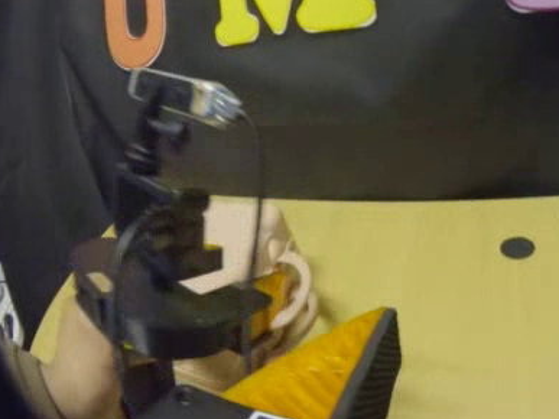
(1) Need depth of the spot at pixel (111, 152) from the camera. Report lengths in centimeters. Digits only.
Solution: 114.2
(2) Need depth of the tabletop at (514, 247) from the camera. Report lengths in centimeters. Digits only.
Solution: 66.4
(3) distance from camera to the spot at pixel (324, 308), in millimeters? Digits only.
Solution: 698
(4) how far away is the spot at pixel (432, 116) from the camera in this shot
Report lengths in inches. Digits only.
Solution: 28.7
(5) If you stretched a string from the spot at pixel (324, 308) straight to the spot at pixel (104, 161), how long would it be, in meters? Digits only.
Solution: 0.763
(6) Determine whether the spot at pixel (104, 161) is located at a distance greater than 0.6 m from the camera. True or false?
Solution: true
